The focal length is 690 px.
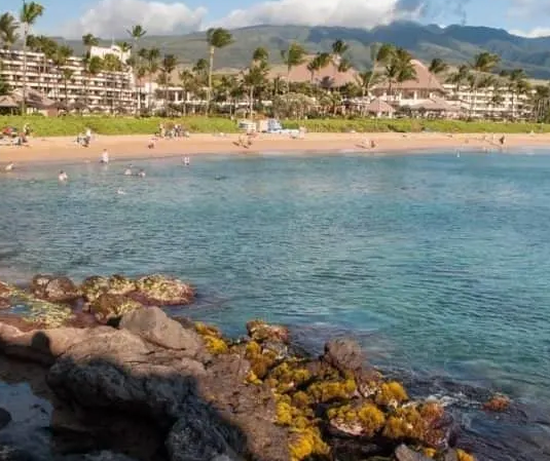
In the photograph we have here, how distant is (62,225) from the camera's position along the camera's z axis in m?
31.8

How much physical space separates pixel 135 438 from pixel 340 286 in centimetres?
1369

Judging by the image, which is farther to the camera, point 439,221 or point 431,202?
point 431,202

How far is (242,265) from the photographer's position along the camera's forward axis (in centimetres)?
2519

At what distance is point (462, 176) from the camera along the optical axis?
2616 inches

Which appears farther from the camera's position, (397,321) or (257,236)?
(257,236)

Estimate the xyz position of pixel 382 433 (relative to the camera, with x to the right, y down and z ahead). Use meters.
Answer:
(1.82, 3.43, 11.53)

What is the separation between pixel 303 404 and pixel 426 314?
833 cm

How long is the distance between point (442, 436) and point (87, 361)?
6065 millimetres

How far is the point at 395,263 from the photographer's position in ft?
87.2

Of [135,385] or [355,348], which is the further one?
[355,348]

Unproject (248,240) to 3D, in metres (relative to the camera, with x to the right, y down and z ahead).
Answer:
(-1.17, 0.46, 30.29)

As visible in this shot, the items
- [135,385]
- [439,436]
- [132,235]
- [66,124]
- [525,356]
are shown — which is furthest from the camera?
[66,124]

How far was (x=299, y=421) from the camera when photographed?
11.0 metres

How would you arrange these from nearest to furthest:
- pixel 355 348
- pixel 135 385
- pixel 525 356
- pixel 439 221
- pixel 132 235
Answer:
pixel 135 385 → pixel 355 348 → pixel 525 356 → pixel 132 235 → pixel 439 221

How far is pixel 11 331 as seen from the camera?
13.4 m

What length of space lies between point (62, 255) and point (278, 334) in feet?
39.5

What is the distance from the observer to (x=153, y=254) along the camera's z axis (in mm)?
26520

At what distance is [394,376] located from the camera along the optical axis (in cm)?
1498

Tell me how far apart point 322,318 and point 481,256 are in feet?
40.5

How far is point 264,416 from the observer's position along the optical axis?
10684 mm

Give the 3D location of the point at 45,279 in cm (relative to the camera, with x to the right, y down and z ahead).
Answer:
(-649, 140, 1935)

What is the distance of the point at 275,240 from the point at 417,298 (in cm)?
1032
